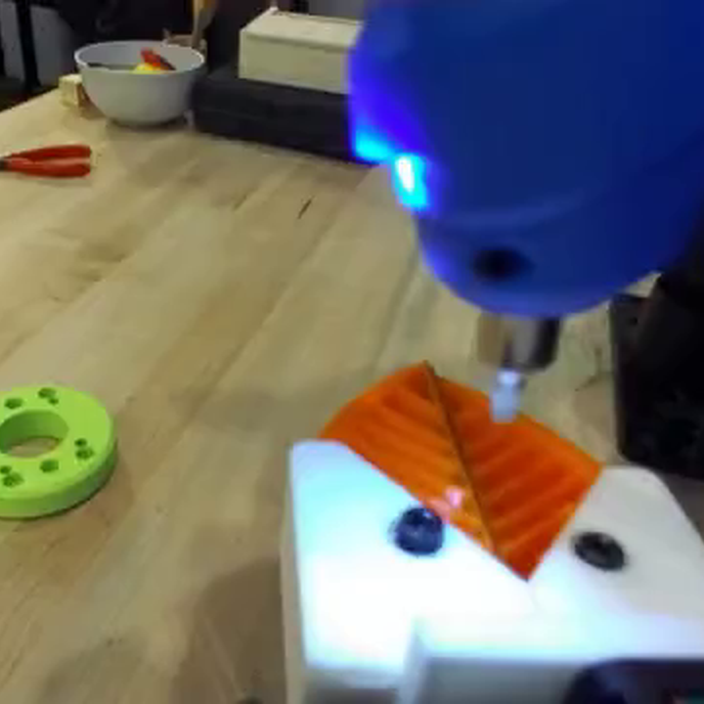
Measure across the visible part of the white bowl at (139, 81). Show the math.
Real size ≈ 12.4 cm
Edge pixels: (83, 83), (192, 83)
Size in the image = 192 - 83 = 109 px
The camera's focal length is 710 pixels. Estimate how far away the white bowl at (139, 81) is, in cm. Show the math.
Distance = focal length · real size / size in the image = 710 · 12.4 / 109 = 80.8 cm
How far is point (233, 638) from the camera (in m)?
0.31
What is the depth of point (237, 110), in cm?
81.5
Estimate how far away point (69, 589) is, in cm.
32.8
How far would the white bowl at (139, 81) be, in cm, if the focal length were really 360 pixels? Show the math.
Distance = focal length · real size / size in the image = 360 · 12.4 / 109 = 41.0 cm
